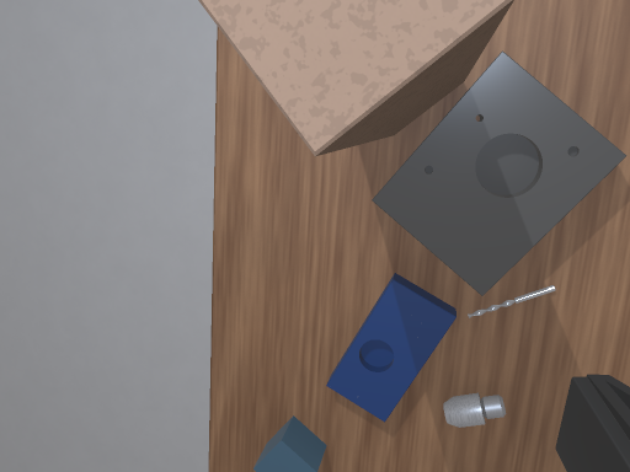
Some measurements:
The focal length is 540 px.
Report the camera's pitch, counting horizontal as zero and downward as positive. 73 deg
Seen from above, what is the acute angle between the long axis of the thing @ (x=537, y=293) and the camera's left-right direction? 24 deg
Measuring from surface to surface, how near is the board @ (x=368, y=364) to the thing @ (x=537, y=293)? 0.8 centimeters
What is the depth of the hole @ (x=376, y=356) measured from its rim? 0.8 centimeters
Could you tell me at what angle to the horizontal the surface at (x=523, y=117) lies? 0 deg
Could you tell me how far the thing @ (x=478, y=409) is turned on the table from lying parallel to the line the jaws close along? 15 deg
